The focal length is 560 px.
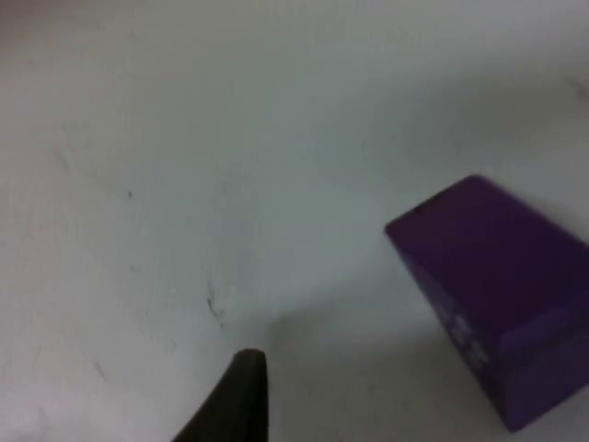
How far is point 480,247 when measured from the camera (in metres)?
0.123

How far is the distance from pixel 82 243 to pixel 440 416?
0.092 m

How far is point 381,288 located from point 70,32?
0.095 m

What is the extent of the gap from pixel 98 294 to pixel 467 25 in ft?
0.369

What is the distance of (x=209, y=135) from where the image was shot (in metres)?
0.134

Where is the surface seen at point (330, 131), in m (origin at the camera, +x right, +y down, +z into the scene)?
(0.009, -0.026, 0.137)

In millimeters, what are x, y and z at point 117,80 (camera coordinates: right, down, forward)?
(-41, -37, 133)

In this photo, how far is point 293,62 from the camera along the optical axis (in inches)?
5.45

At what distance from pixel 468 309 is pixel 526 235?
0.071 ft

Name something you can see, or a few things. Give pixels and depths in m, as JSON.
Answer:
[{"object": "block", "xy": [497, 286], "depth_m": 0.116}]

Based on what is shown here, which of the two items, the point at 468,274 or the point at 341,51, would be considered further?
the point at 341,51

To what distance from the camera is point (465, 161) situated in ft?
0.459

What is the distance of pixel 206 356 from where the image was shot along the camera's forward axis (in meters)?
0.127

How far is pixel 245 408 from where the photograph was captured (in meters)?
0.089

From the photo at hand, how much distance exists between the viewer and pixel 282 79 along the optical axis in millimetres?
138

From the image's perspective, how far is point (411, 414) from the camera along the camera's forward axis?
131mm
